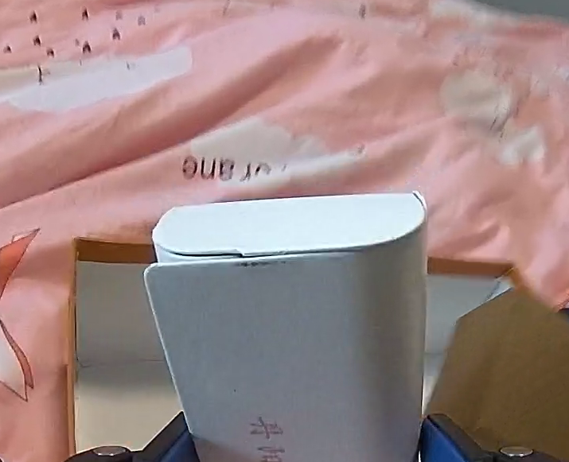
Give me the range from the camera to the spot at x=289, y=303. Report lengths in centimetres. 9.5 centimetres
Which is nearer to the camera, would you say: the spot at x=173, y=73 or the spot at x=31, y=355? the spot at x=31, y=355
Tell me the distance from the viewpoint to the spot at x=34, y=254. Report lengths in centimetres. 39.1 centimetres
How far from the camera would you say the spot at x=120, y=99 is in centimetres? 49.6 centimetres
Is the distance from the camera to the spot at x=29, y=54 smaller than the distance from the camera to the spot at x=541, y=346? nope
